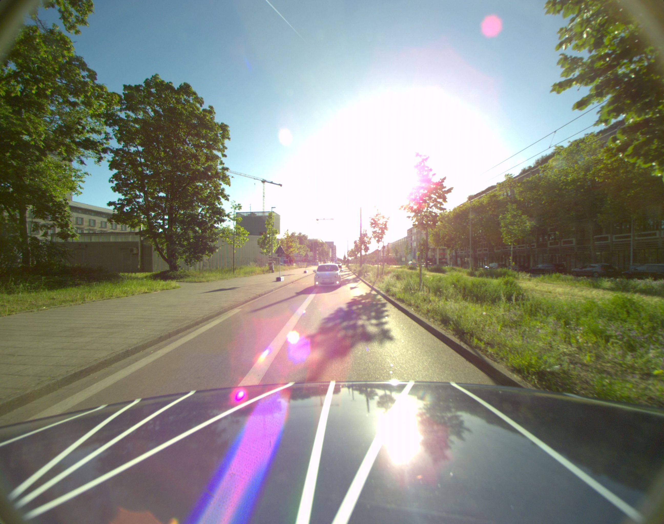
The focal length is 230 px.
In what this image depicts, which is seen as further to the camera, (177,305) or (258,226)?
(258,226)

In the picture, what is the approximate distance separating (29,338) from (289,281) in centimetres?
1501

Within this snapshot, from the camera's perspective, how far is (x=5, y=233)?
1050 cm

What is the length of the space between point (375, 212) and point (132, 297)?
16.7 meters

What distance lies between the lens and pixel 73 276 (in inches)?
532

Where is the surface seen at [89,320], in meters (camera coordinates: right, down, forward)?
(-6.62, 1.53, 6.33)

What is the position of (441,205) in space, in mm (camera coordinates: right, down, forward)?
(4294, -2360, 9244)

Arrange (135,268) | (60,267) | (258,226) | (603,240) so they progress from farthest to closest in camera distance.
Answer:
(258,226), (603,240), (135,268), (60,267)

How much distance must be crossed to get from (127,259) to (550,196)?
50047 millimetres

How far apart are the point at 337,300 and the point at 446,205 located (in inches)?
230

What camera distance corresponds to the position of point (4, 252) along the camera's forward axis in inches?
400

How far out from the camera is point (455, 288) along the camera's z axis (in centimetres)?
930

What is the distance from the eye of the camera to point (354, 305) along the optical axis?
886 centimetres

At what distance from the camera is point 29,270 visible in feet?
43.9

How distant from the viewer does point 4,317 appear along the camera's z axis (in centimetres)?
642

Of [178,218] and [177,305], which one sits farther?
[178,218]

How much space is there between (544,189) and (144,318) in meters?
42.2

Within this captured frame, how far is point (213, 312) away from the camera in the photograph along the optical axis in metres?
7.54

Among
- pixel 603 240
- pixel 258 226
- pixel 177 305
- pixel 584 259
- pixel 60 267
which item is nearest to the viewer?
pixel 177 305

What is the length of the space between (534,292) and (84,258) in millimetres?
36757

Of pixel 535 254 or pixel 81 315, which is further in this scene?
pixel 535 254

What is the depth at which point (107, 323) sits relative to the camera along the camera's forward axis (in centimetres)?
616

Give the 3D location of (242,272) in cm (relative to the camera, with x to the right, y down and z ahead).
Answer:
(-956, 81, 2465)
